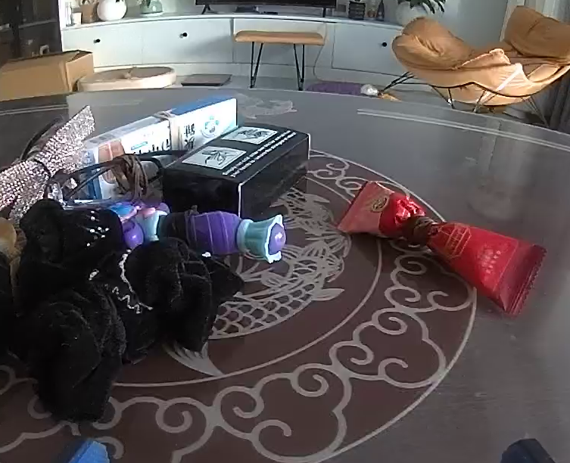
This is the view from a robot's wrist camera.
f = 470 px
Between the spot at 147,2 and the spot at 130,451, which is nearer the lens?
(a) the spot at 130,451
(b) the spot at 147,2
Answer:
(a) the spot at 130,451
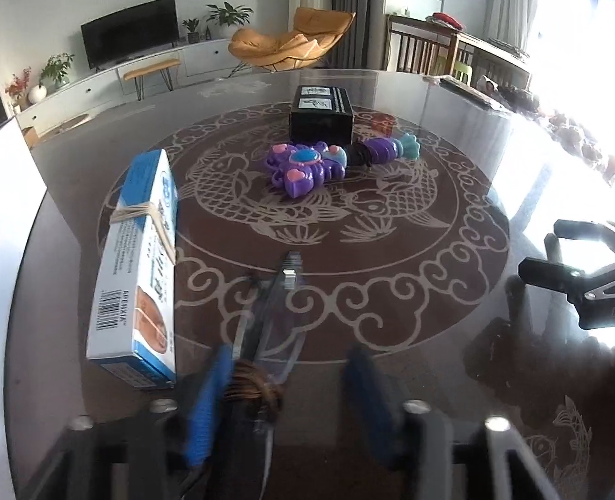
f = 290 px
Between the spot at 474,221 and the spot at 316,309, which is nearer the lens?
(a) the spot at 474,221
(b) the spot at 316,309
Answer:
(b) the spot at 316,309
